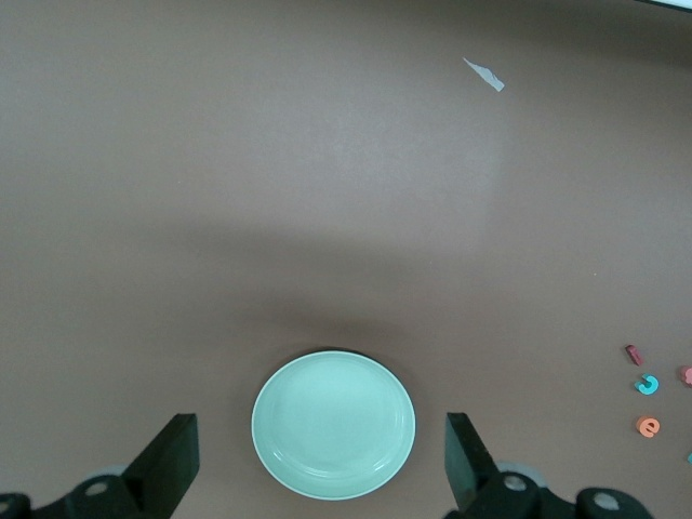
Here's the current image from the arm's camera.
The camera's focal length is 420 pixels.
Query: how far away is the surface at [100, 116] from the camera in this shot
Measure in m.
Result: 0.462 m.
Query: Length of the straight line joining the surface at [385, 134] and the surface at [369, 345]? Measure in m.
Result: 0.250 m.
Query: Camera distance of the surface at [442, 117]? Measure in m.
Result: 0.468 m.
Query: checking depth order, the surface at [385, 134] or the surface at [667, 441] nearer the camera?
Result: The surface at [385, 134].
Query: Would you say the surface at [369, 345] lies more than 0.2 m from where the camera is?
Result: Yes.
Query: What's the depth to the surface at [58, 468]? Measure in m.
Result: 0.537 m.
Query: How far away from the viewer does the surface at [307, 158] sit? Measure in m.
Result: 0.474 m.
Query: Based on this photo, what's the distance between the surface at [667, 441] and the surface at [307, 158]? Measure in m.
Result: 0.587 m.
